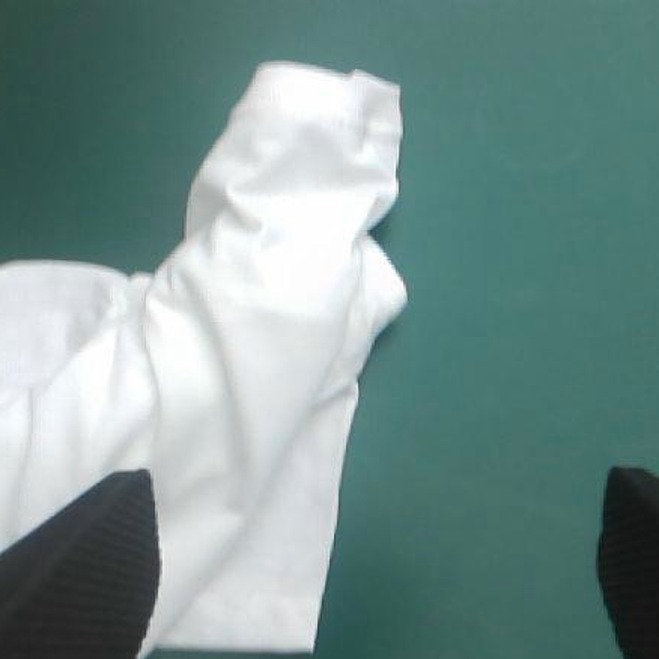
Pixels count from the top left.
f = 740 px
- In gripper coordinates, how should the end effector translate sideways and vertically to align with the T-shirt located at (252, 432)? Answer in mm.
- Left: 47 mm; down: 72 mm.
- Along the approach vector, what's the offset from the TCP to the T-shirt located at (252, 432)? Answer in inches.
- 6 in.
